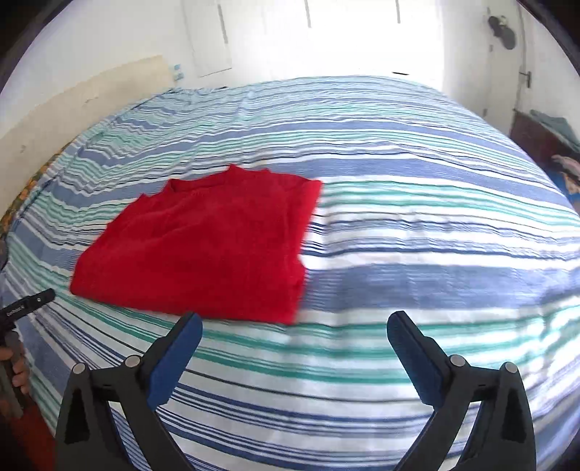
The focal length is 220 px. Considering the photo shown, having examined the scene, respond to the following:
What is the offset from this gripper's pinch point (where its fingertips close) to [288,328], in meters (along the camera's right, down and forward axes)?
(-0.004, 0.031, 0.054)

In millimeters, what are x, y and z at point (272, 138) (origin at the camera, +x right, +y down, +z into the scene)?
(-43, -250, 449)

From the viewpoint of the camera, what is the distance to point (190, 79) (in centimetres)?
155.8

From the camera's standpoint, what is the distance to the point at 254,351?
173 mm

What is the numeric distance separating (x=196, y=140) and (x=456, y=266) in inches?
25.58

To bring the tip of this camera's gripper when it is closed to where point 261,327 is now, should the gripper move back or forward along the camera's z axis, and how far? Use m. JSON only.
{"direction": "forward", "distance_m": 0.057}

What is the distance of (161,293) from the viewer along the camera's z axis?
19.9 cm

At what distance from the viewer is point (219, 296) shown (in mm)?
196

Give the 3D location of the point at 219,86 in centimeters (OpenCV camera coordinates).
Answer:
(-69.8, -159.5, 164.0)

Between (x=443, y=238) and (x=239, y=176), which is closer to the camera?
(x=443, y=238)

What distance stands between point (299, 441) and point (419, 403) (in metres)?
0.098

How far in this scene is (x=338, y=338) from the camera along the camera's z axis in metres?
0.173

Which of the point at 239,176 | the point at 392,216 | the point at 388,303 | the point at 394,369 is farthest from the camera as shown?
the point at 239,176

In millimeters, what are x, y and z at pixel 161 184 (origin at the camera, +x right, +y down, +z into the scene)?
(-277, -140, 401)

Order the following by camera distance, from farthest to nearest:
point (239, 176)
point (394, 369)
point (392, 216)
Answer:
1. point (239, 176)
2. point (392, 216)
3. point (394, 369)

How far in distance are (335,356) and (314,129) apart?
457 millimetres

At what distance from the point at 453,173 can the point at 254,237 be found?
343mm

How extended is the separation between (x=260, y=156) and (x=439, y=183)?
1.059 ft

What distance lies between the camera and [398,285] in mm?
195

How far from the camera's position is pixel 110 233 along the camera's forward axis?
29.5cm

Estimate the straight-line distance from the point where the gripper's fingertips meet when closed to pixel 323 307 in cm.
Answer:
7.1

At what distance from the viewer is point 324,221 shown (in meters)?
0.260

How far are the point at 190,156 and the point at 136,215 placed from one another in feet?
0.710

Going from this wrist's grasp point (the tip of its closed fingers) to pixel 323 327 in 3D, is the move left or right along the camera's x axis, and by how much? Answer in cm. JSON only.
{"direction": "right", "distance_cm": 2.6}

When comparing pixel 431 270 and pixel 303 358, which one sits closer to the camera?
pixel 303 358

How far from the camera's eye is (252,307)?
18.8cm
